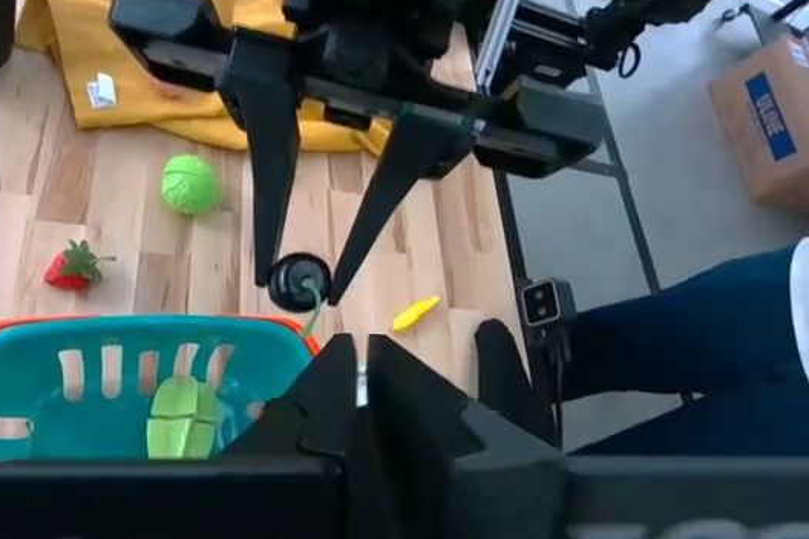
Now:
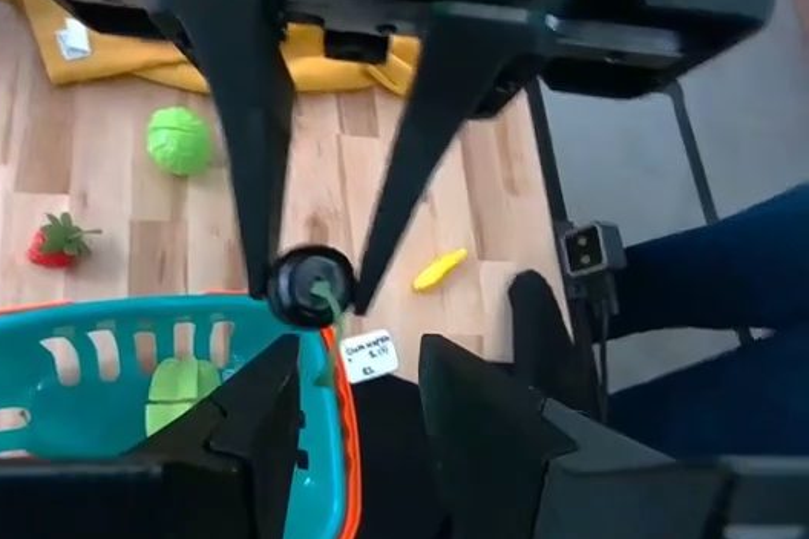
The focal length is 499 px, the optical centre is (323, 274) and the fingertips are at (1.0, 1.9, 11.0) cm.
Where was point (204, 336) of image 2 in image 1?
[204, 358]
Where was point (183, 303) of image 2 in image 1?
[194, 322]
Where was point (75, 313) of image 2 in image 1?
[96, 326]
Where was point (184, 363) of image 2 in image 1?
[183, 383]
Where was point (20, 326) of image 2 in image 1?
[47, 335]
